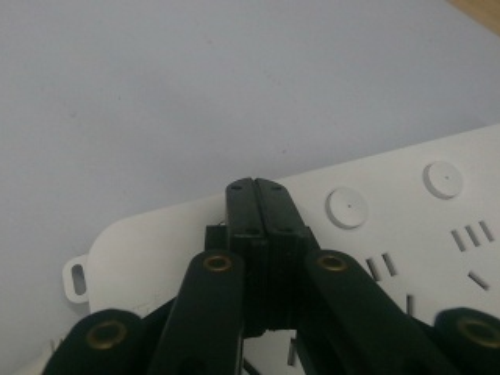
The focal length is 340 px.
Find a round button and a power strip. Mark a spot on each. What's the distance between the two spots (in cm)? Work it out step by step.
Round button: pixel (346, 202), depth ~ 12.0 cm
Power strip: pixel (430, 208), depth ~ 12.4 cm
Offset in the image plane ~ 3.3 cm
Depth offset = 12.4 - 12.0 = 0.4 cm
Total distance = sqrt(offset in the image plane**2 + depth offset**2) = sqrt(3.3**2 + 0.4**2) = 3.3 cm
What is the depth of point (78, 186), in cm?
14.3
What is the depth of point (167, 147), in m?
0.155
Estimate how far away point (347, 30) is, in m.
0.198
